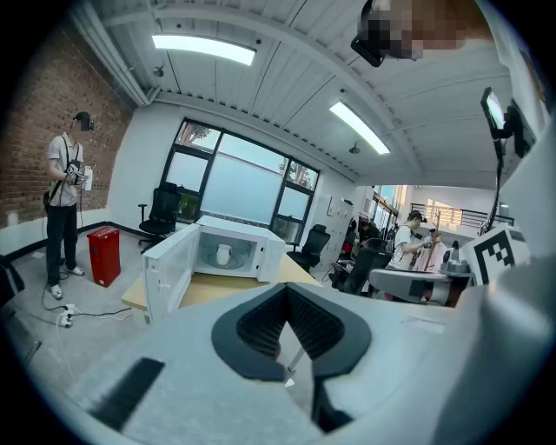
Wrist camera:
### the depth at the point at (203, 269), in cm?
Roughly 56cm from the viewpoint.

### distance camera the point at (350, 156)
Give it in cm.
Roughly 270cm from the viewpoint.

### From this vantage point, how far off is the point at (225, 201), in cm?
267cm.

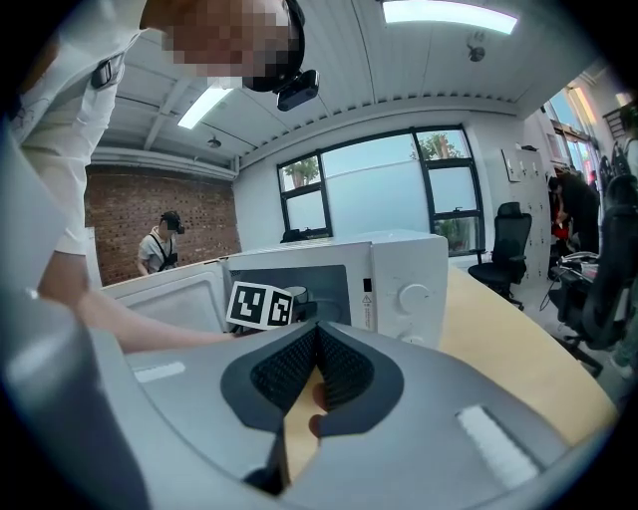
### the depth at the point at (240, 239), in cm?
Roughly 324cm from the viewpoint.

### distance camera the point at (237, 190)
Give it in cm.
Roughly 303cm from the viewpoint.

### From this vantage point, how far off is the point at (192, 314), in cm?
25cm.

